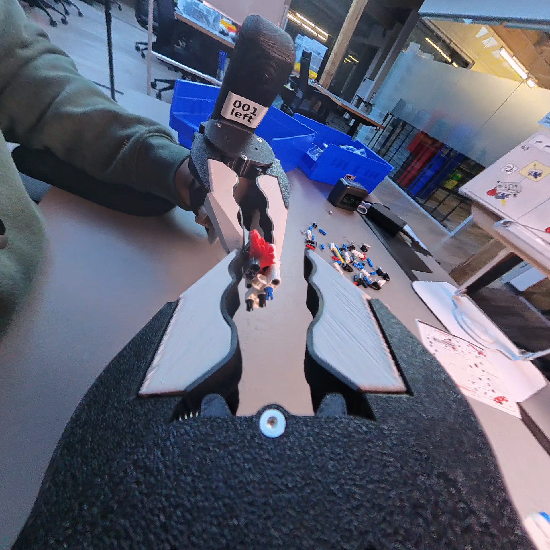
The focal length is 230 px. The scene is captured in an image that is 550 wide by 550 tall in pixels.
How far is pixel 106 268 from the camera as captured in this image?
0.227m

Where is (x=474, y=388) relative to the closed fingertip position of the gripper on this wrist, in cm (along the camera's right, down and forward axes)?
(27.2, 16.9, 16.2)

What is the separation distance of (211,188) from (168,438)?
17.2 cm

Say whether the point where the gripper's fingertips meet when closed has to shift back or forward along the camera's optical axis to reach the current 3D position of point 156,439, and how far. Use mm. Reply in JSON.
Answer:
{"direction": "back", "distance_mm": 104}

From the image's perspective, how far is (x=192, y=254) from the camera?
0.933 feet

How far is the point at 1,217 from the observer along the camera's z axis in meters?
0.168

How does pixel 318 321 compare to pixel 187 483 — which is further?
pixel 318 321

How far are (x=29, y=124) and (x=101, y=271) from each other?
0.193 meters

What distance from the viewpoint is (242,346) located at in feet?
0.744

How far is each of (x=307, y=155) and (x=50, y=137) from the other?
0.533 metres

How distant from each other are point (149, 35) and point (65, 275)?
2464mm

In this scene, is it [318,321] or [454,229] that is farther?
[454,229]

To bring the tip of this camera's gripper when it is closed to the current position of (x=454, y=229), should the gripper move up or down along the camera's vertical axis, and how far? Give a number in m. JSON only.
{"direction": "up", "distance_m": 0.731}

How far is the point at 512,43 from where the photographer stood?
3411 millimetres

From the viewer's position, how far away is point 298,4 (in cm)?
496.0

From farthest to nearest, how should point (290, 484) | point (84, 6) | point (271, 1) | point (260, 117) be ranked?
point (84, 6), point (271, 1), point (260, 117), point (290, 484)

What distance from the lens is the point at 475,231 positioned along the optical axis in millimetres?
4248

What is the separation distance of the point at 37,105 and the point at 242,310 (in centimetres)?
31.1

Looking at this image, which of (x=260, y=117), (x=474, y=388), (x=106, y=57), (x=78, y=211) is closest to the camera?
(x=260, y=117)

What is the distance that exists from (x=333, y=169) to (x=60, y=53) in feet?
1.834

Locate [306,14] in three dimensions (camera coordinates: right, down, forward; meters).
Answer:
(0.682, -5.621, 4.973)

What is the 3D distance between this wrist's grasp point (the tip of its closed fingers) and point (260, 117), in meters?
0.164

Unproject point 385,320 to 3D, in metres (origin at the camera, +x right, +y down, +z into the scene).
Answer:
(0.040, 0.017, 0.084)

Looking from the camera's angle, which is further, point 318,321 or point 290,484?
point 318,321

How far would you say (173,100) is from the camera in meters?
0.423

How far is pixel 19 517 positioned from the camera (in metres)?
0.117

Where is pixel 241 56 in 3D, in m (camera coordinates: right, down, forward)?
(-0.026, -0.167, 0.177)
